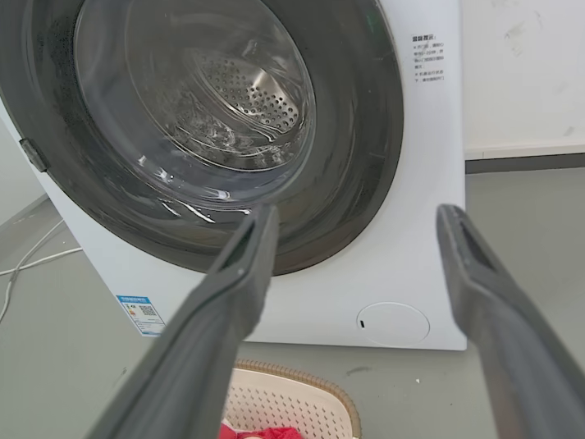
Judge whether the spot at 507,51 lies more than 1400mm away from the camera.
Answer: No
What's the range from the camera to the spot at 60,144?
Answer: 563mm
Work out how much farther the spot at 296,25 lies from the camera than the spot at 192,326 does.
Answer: 300mm
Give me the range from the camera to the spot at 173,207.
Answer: 600mm
